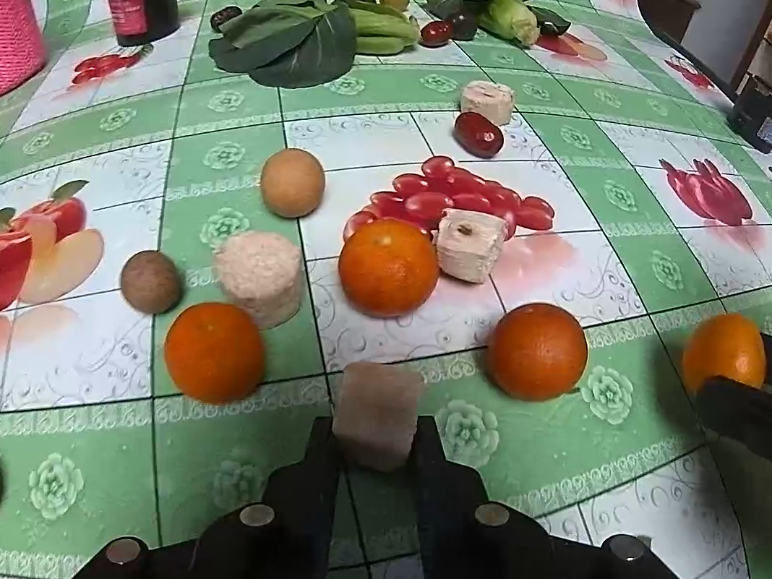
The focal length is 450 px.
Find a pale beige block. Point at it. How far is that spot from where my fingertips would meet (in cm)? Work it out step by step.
Where the fingertips would meet: at (372, 431), depth ~ 13.1 cm
Pale beige block: at (376, 420), depth ~ 11.1 cm
Ahead = object depth - fingertip depth = 11.1 - 13.1 = -2.0 cm
Right of the fingertips ~ 0.1 cm
Down from the fingertips ~ -0.8 cm
Straight-line distance = sqrt(ahead**2 + right**2 + down**2) = sqrt((-2.0)**2 + 0.1**2 + (-0.8)**2) = 2.2 cm
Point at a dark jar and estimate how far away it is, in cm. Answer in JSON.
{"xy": [145, 6], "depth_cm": 24.6}
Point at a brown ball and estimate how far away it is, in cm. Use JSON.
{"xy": [150, 282], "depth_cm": 13.4}
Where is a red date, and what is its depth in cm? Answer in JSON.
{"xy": [478, 134], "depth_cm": 19.4}
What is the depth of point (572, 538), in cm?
11.4
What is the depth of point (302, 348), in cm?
14.4
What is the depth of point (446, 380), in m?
0.142
